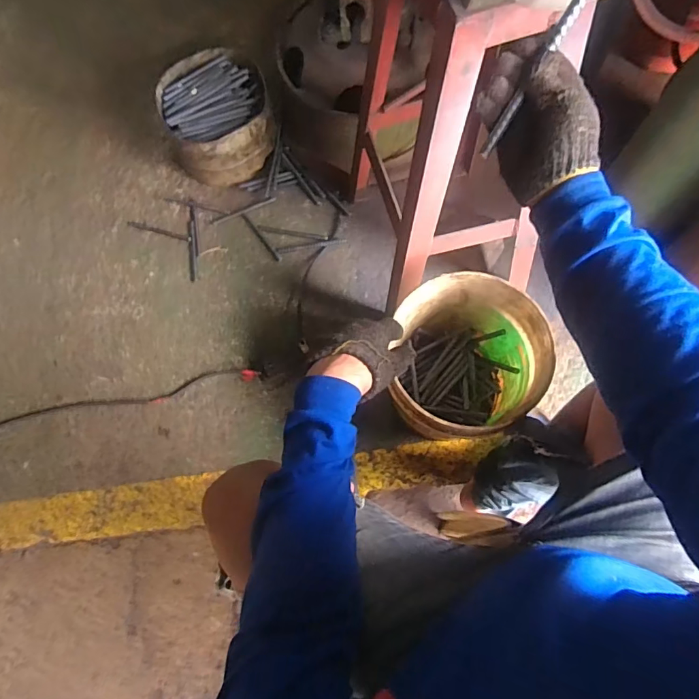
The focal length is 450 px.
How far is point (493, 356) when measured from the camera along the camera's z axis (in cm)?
104.0

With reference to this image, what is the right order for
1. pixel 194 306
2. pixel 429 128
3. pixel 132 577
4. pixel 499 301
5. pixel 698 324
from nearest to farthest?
pixel 698 324, pixel 429 128, pixel 499 301, pixel 132 577, pixel 194 306

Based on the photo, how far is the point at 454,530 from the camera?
3.428ft

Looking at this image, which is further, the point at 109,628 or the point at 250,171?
the point at 250,171

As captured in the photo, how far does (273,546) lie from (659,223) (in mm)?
985

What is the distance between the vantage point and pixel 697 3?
105.8cm

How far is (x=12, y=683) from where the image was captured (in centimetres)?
98.1

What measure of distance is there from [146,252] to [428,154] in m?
0.854

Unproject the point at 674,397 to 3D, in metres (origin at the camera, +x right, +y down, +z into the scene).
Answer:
(0.250, 0.037, 0.348)

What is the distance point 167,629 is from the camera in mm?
984

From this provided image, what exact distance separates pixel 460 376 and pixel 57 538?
100.1cm

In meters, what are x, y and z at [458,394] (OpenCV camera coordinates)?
(0.239, 0.099, 0.986)

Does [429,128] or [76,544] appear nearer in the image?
[429,128]

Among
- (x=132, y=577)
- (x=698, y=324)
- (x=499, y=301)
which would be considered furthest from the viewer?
(x=132, y=577)

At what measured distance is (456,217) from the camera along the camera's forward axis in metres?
1.191

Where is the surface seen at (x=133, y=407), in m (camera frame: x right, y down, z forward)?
(-0.535, 0.144, 1.096)

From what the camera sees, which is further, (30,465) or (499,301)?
(30,465)

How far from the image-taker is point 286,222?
4.042 feet

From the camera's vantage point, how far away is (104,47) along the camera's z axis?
1.384 m

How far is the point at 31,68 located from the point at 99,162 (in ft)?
1.384

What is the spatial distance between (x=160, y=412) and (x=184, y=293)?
1.036ft

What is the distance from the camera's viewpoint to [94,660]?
3.258 feet

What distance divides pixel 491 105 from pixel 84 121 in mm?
1386
